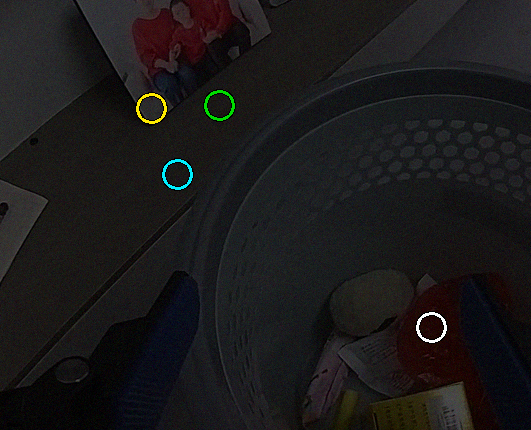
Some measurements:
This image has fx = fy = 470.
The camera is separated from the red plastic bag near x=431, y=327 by 0.33 meters.
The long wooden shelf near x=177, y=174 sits 0.64 meters from the camera.
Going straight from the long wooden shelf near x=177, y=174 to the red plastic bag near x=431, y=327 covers 0.41 meters.
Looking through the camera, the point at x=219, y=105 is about 0.70 meters away.
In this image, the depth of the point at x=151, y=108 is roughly 0.68 meters.
